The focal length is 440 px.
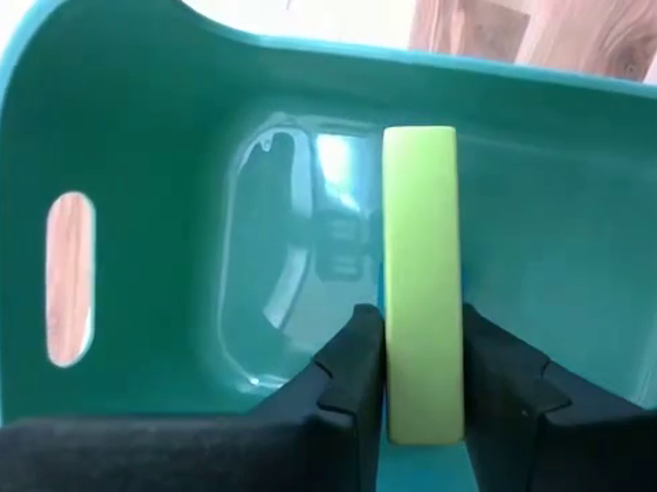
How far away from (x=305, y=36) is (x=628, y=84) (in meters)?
0.11

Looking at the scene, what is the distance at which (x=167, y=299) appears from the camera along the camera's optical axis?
0.537 ft

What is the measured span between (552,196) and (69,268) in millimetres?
194

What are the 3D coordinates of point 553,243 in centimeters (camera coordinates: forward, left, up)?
(15.4, -8.2, 0.1)

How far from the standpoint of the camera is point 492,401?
0.07 meters

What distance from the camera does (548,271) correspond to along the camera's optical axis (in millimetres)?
156

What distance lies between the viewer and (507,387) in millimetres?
65

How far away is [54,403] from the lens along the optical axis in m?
0.12

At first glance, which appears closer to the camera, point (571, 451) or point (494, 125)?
point (571, 451)

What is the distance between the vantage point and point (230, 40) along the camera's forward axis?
11.1cm

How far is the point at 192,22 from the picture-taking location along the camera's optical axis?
0.10 meters

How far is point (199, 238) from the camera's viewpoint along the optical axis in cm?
17.2

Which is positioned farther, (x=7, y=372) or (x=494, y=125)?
(x=494, y=125)

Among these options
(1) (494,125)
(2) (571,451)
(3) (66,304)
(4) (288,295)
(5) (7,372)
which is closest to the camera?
(2) (571,451)

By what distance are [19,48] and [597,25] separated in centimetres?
16.1

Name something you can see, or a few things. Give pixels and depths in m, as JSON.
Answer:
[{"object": "teal tray", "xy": [137, 82], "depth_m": 0.118}]

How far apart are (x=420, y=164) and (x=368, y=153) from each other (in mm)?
78

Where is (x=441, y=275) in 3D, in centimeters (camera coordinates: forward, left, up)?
(8.3, -2.2, -0.6)
